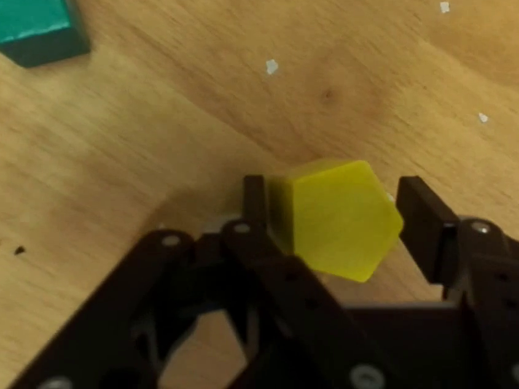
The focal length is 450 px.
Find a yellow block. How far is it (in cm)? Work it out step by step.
Pixel: (336, 221)
Edges: (335, 160), (335, 274)
Span in the image = 274 - 160 = 114 px
Real span ≈ 3.9 cm
Distance = focal length * real span / span in the image = 450 * 3.9 / 114 = 15.4 cm
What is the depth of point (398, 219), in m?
0.160
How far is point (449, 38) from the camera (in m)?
0.198
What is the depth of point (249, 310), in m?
0.104
